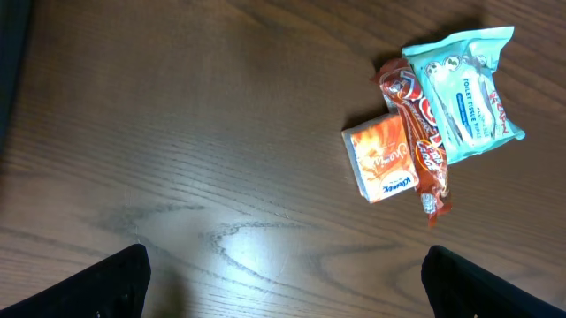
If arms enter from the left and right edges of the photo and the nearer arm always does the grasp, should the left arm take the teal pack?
No.
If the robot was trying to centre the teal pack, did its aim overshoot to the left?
Yes.
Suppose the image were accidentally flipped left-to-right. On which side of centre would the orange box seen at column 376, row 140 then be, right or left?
Left.
